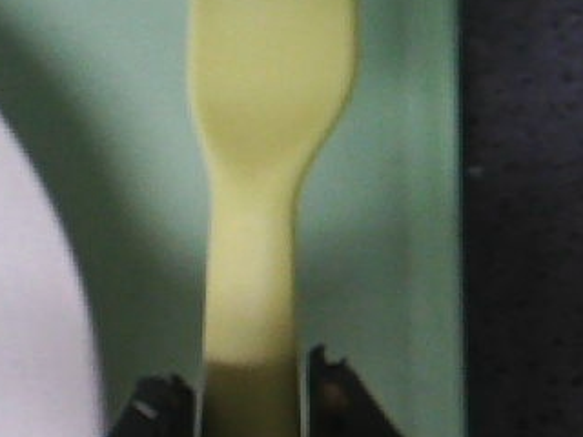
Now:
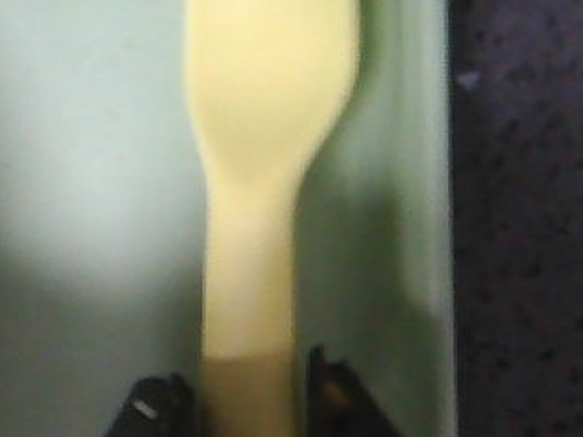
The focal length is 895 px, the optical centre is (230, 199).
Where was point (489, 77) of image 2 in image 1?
[490, 170]
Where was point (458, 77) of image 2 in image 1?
[468, 168]
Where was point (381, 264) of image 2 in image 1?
[415, 295]
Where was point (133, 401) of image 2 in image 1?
on the gripper
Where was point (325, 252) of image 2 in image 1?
[375, 285]
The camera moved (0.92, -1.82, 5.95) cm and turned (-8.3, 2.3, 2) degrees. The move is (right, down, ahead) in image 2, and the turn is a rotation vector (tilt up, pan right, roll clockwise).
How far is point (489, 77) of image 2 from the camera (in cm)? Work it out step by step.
In image 1: (490, 170)
Lens distortion: small
Corrected for the turn = (490, 170) rotated by (8.3, -2.3, -2) degrees = (452, 31)
Shift in y = 31 − 77 = -46 px
Pixels from centre = 31 − 199 = -168 px
Depth = (focal length × move down − pixels from centre × move ahead) ÷ shift = (895 × (-1.82) − (-168) × 5.95) ÷ (-46) = (-1628.9 − (-999.6)) ÷ (-46) = -629.3 ÷ (-46) = 13.7 cm
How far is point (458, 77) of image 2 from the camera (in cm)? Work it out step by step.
In image 1: (468, 168)
Lens distortion: small
Corrected for the turn = (468, 168) rotated by (8.3, -2.3, -2) degrees = (430, 30)
Shift in y = 30 − 77 = -47 px
Pixels from centre = 30 − 199 = -169 px
Depth = (focal length × move down − pixels from centre × move ahead) ÷ shift = (895 × (-1.82) − (-169) × 5.95) ÷ (-47) = (-1628.9 − (-1005.55)) ÷ (-47) = -623.35 ÷ (-47) = 13.3 cm
